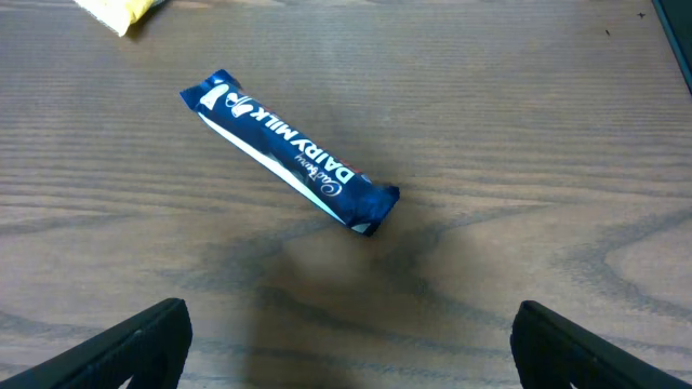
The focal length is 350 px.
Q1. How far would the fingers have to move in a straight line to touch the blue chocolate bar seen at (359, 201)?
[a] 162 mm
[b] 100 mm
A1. b

